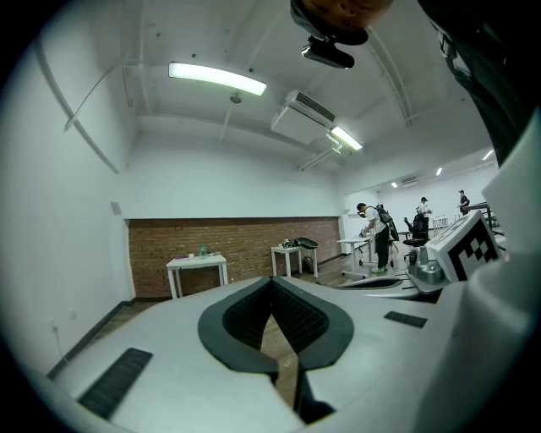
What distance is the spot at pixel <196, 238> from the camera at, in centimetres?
Roughly 212.3 centimetres.
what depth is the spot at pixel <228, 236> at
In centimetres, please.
About 242.8 centimetres from the camera.
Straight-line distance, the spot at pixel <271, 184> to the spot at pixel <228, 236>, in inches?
Around 60.8 inches.
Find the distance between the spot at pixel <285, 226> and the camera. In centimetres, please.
315.8 centimetres from the camera.
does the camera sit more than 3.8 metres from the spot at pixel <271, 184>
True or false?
False.
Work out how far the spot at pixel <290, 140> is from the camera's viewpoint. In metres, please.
Close to 2.910 metres.
